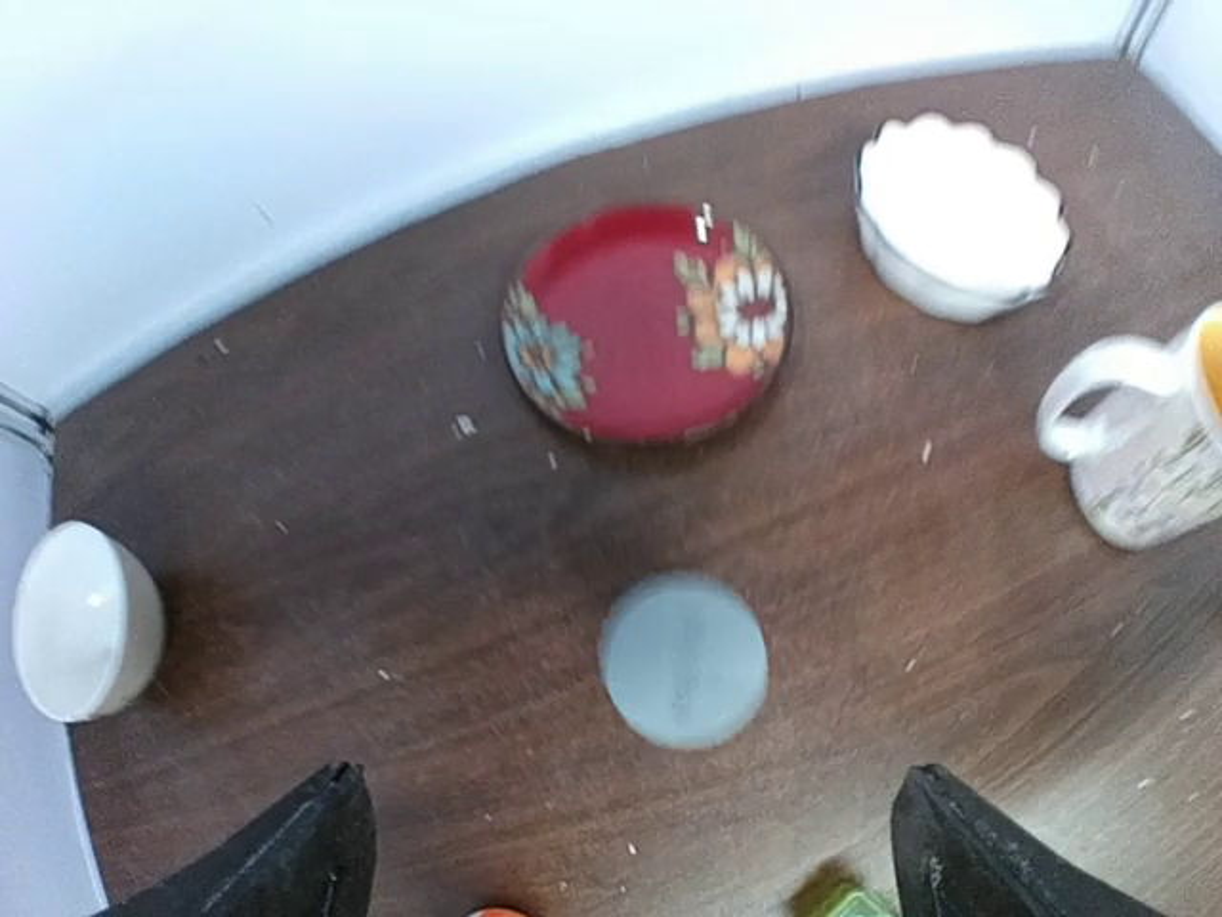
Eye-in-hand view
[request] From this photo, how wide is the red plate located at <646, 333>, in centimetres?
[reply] 15.8 cm
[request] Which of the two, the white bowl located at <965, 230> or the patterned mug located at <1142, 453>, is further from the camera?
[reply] the white bowl
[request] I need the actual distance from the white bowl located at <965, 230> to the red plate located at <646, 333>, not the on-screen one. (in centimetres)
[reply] 20.1 cm
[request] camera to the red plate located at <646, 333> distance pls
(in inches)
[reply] 13.9 in
